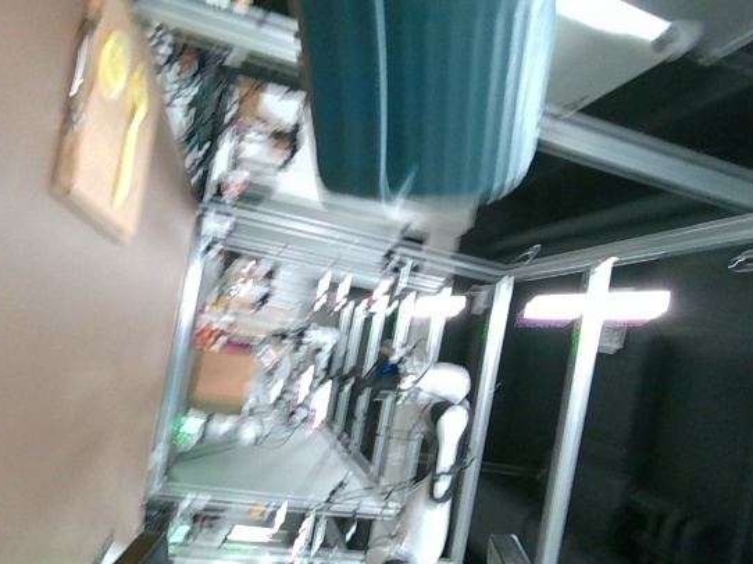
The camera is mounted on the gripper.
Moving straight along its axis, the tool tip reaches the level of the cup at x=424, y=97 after 11 centimeters.
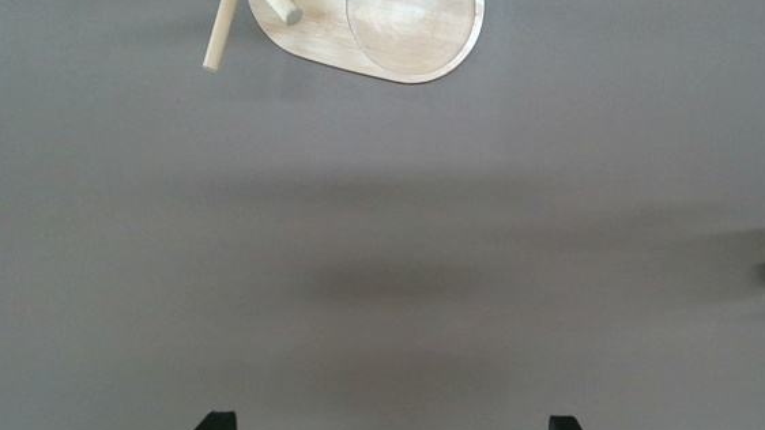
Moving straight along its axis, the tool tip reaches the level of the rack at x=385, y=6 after 35 centimeters.
